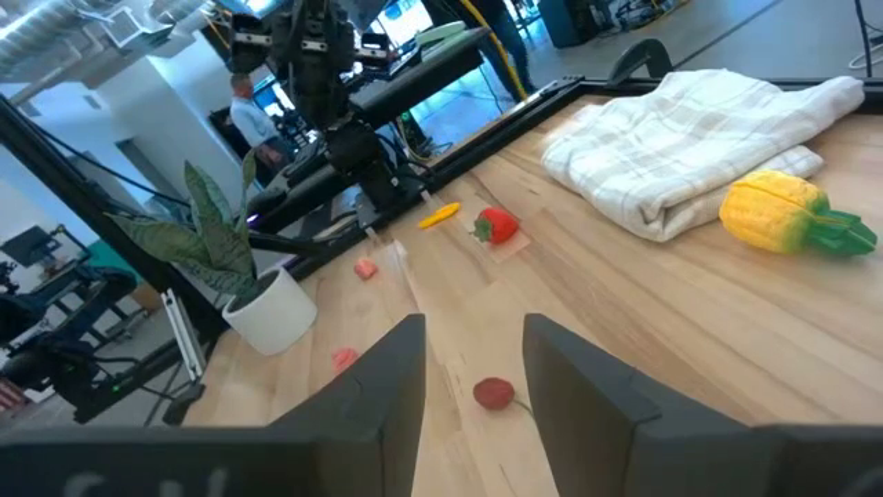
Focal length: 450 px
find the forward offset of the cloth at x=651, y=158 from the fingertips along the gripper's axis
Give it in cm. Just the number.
31.6
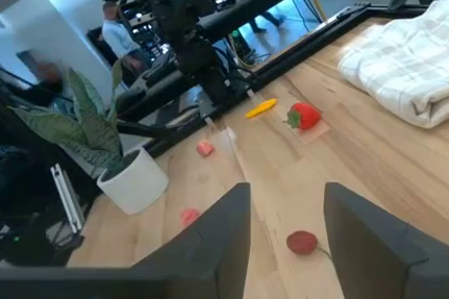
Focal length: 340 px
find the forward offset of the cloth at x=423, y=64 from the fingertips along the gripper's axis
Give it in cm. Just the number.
31.9
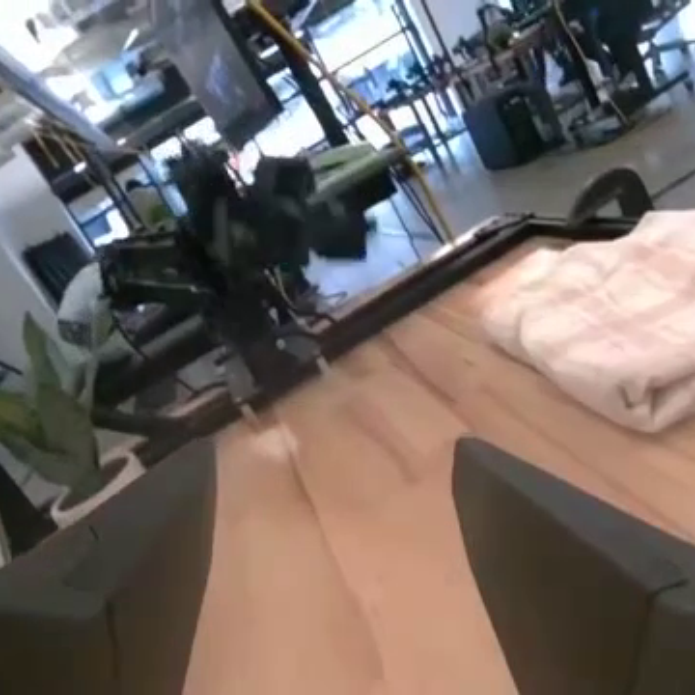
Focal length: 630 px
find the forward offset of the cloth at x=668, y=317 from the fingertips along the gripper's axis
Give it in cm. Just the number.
30.9
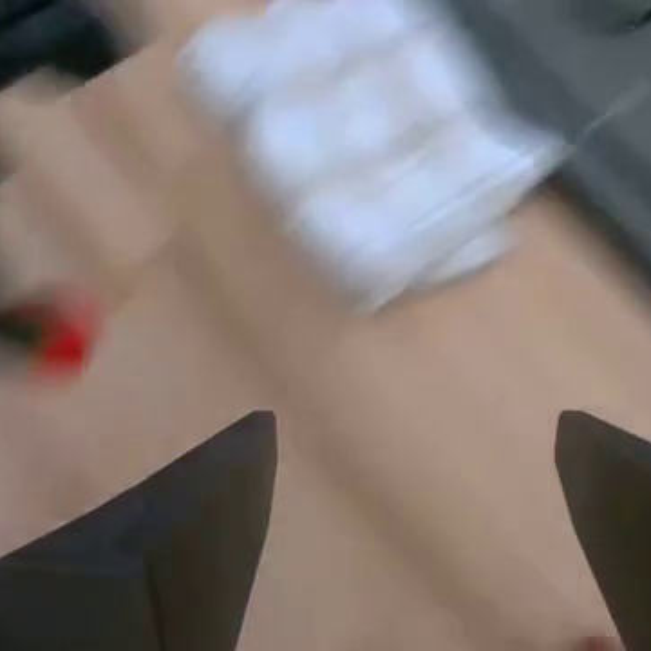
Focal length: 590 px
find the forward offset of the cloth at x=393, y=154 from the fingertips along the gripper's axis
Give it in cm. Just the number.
35.1
